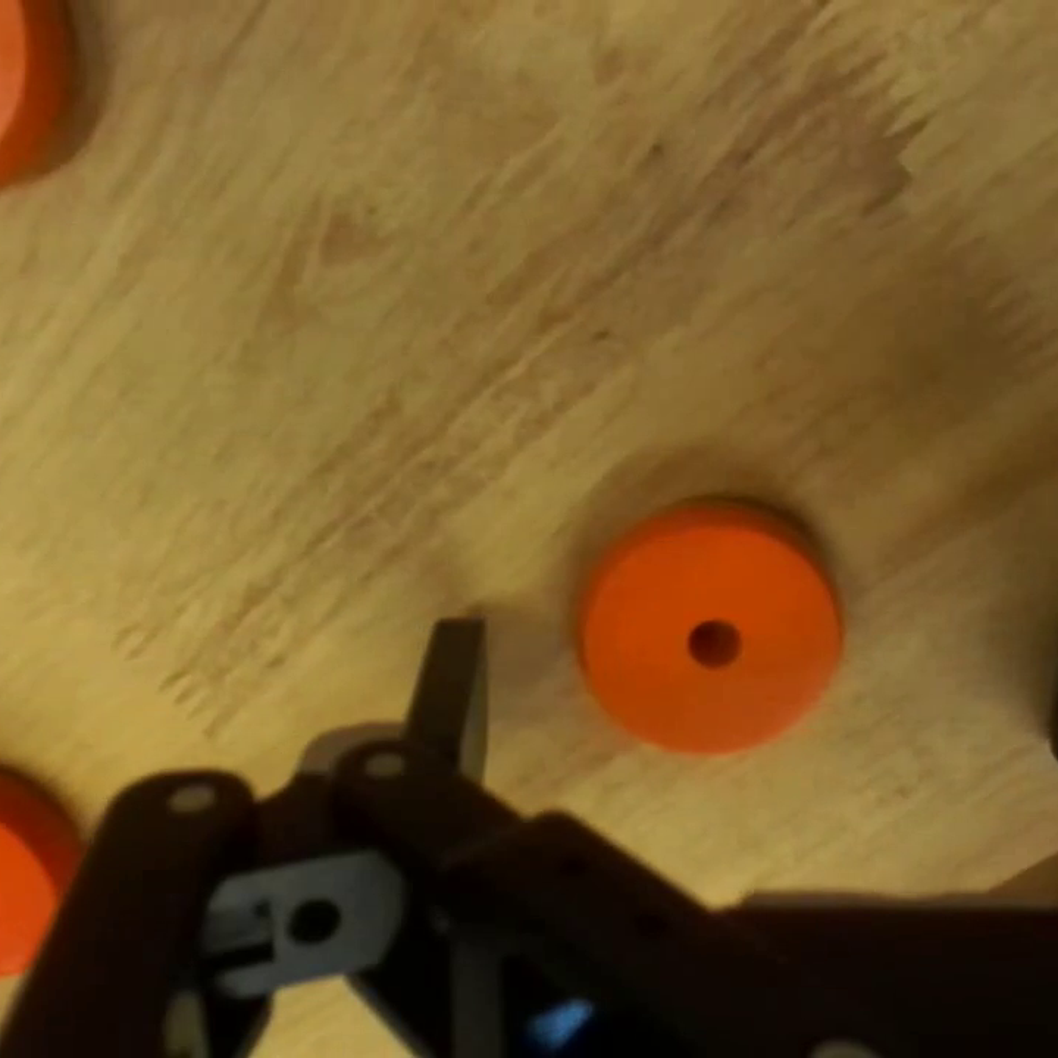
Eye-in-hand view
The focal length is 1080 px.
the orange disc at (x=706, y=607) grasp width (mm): 36
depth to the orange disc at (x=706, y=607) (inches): 6
